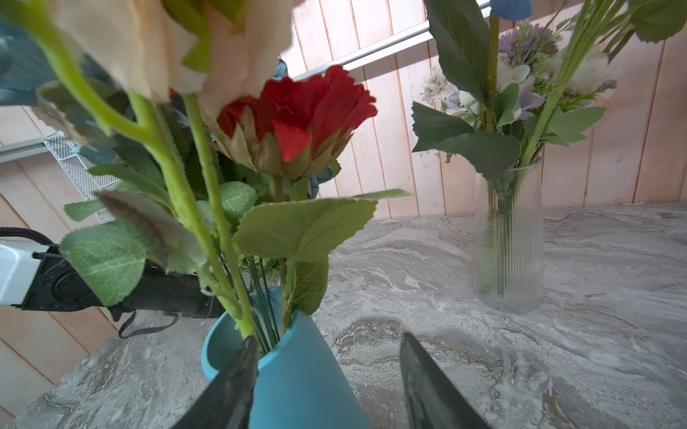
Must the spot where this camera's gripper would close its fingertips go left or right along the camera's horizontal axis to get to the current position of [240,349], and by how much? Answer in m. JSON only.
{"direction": "left", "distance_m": 0.027}

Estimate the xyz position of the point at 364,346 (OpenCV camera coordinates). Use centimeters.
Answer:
(5.6, 19.3, 36.1)

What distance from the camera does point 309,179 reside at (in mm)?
124

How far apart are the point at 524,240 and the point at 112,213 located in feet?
1.27

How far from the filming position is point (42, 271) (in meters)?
0.26

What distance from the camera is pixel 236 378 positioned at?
0.07 meters

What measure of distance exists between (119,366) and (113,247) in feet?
1.86

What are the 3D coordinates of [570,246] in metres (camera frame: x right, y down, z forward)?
(0.408, 0.056, 0.400)

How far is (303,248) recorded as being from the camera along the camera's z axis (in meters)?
0.12

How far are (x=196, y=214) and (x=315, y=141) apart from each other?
0.169ft

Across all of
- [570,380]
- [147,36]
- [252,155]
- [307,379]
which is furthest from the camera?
[570,380]

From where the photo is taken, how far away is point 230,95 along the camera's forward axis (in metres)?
0.07

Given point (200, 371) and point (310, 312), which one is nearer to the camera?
point (310, 312)

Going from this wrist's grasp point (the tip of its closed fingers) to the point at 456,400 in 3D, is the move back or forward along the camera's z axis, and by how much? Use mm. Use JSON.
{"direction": "back", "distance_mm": 33}

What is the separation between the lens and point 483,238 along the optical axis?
1.118 feet

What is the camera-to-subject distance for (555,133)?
22.3cm

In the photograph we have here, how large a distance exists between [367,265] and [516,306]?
0.26 m

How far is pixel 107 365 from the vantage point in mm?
499

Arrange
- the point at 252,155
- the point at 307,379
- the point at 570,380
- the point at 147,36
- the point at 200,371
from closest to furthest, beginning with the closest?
the point at 147,36
the point at 252,155
the point at 307,379
the point at 570,380
the point at 200,371

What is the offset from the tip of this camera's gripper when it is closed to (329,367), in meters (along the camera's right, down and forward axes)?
(0.003, 0.059, 0.083)

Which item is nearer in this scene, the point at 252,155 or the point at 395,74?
the point at 252,155

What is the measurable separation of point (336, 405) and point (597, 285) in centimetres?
40.3

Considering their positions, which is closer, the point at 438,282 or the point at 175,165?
the point at 175,165

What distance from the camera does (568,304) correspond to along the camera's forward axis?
1.058 ft

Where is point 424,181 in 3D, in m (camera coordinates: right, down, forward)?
(0.249, -0.069, 0.609)

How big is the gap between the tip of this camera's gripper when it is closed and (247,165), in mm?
77

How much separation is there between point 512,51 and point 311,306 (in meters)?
0.28
